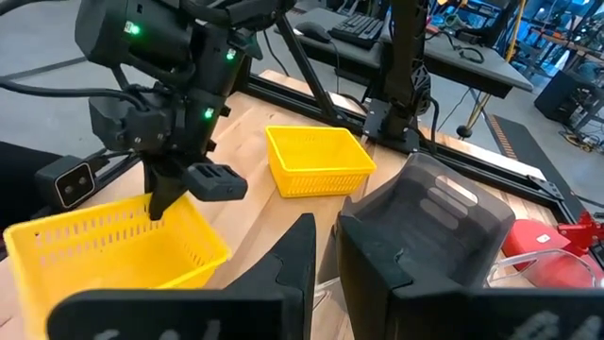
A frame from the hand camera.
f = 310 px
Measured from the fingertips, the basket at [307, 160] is 42cm away.
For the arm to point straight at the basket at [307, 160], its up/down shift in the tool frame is 11cm down.
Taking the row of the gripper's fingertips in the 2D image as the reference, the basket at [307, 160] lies above it.
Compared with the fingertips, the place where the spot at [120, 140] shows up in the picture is higher.
